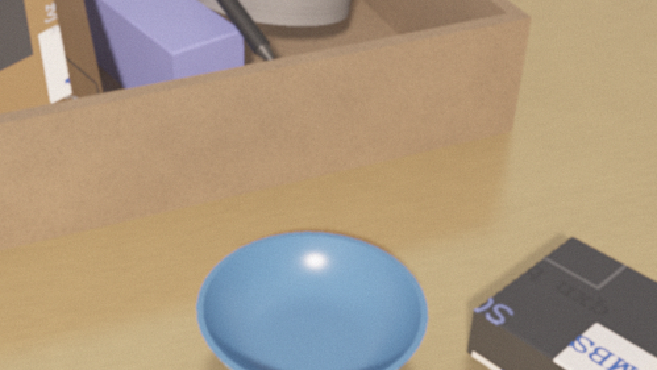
> How far does the camera sit from the point at x=84, y=183? Use a full sentence.
Looking through the camera, the point at x=84, y=183 is about 0.488 m away.
> How far is the point at x=566, y=306 from where the picture was taken? Use a full sentence.
The z-distance from the camera to the point at x=566, y=306 is 0.432 m.
> does the camera sit more than 0.23 m from the point at x=267, y=103
Yes or no?
Yes
> What's the 3D distance the point at x=267, y=103 to the point at x=393, y=154? Use a full sentence.
Taking depth into account, the point at x=267, y=103 and the point at x=393, y=154 are 0.093 m apart.
> Could you work out the distance between the point at x=61, y=227 and the point at x=566, y=306? Use a full sentence.
A straight line from the point at x=61, y=227 to the point at x=566, y=306 would be 0.253 m long.
